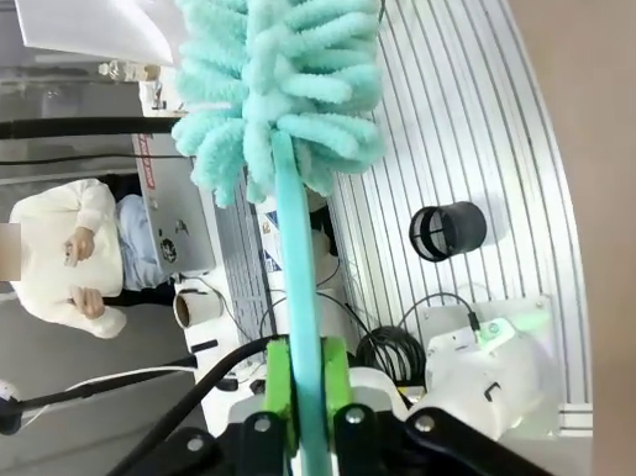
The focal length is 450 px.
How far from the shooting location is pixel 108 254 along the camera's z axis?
1.514 meters

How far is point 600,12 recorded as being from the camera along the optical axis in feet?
1.192

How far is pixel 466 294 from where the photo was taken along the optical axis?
2.027ft

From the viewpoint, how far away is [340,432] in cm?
10.2

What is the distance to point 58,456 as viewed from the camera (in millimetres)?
1906

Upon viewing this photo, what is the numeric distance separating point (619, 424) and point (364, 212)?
506 mm

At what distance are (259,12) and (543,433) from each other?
0.613m

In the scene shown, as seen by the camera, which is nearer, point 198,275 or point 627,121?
point 627,121

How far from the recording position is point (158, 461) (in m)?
0.090

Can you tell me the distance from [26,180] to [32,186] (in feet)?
0.176

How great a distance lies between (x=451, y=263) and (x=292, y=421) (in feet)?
1.799

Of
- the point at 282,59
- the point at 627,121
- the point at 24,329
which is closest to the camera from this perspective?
the point at 282,59

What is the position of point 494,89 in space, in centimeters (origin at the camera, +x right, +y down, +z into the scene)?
(23.7, -19.6, 54.6)

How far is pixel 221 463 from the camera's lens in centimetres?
9.7

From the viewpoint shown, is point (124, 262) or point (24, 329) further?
point (24, 329)

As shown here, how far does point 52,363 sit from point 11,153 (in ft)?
4.024

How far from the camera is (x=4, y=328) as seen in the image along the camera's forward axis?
1.895m

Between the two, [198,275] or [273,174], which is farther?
[198,275]

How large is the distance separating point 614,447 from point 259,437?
18.60 inches

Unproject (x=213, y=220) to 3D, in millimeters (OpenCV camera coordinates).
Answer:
(-250, -43, 1052)

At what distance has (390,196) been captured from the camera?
702mm

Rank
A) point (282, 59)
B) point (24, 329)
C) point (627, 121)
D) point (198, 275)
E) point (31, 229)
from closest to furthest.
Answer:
point (282, 59)
point (627, 121)
point (198, 275)
point (31, 229)
point (24, 329)

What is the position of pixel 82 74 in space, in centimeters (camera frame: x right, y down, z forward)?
(-142.3, -100.5, 235.8)
